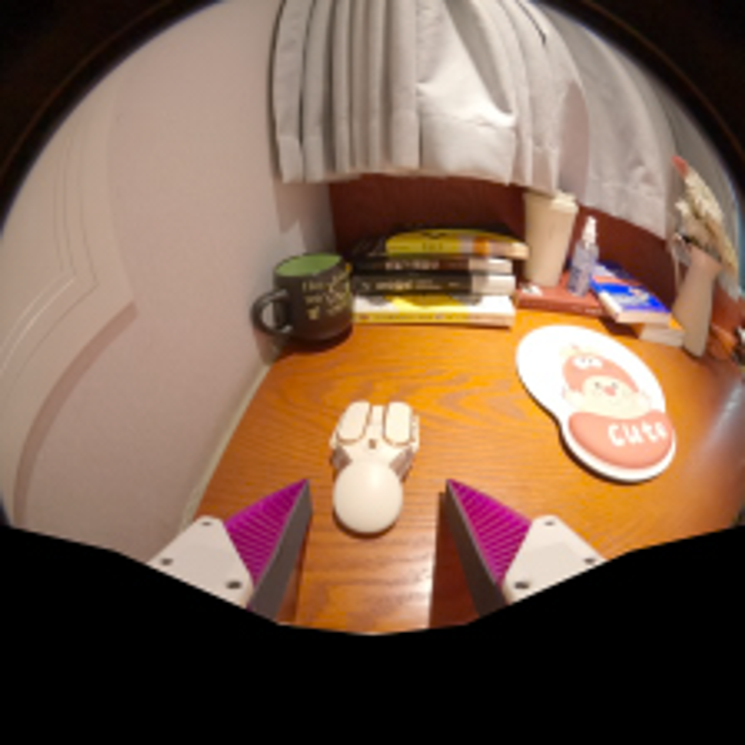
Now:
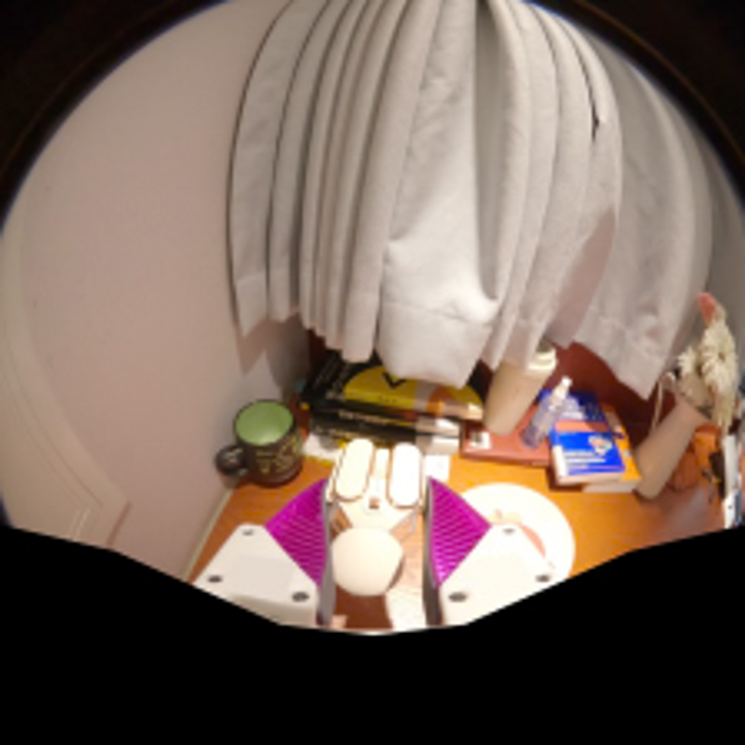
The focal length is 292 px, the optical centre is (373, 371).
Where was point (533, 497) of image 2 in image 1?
[601, 338]
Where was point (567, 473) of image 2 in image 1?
[622, 310]
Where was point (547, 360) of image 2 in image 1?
[570, 200]
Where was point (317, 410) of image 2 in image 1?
[361, 269]
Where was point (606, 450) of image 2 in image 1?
[647, 297]
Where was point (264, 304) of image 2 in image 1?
[300, 167]
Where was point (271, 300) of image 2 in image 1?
[306, 164]
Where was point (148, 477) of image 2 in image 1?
[170, 285]
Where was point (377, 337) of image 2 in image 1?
[421, 151]
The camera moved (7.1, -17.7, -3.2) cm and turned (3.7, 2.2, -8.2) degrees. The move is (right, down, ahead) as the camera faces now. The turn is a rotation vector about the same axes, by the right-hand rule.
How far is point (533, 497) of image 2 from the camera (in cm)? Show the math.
Match in image 1: (601, 338)
Lens distortion: too large to triangulate
Estimated depth ~ 37.0 cm
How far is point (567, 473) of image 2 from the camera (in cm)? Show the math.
Match in image 1: (622, 310)
Lens distortion: too large to triangulate
Estimated depth ~ 35.5 cm
